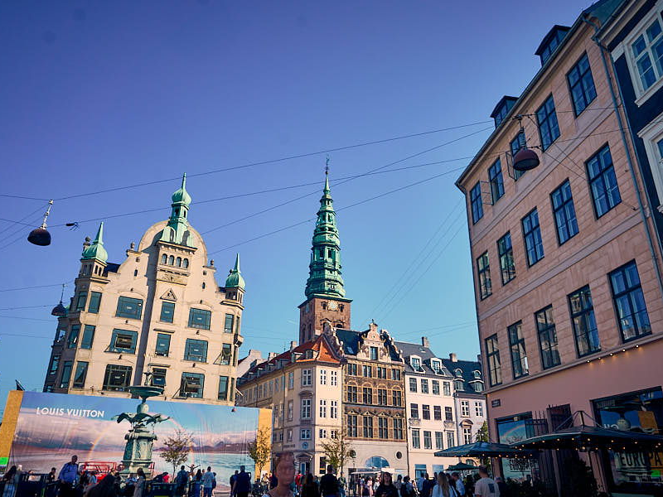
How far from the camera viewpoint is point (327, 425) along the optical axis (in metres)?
55.2

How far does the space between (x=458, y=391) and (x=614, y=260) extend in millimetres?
54272

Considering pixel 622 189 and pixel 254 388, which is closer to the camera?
pixel 622 189

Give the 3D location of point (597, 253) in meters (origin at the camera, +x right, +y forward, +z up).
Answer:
(8.99, 16.16, -0.16)

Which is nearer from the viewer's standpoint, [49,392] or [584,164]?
[584,164]

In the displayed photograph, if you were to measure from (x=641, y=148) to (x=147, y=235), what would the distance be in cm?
4103

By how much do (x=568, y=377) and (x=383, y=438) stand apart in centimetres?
4522

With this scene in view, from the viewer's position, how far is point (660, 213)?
44.6 ft

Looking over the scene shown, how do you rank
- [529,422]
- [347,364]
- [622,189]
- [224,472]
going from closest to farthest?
[622,189] < [529,422] < [224,472] < [347,364]

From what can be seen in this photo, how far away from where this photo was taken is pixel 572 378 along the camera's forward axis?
16.8m

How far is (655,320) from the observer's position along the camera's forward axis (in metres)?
13.4

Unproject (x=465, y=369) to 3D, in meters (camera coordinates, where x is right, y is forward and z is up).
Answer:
(20.06, 71.92, -18.20)

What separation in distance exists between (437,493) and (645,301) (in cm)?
819

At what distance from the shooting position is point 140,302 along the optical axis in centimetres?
4265

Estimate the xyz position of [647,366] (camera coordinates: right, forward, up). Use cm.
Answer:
(894, 1354, -334)

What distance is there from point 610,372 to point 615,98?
29.1ft

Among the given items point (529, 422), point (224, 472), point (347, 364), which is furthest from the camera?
point (347, 364)

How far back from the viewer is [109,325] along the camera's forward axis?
40724 millimetres

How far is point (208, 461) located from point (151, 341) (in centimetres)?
1113

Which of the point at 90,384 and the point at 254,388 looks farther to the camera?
the point at 254,388

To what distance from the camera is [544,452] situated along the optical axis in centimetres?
1805

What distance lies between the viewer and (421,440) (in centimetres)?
6017

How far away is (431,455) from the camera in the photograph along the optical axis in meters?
59.8
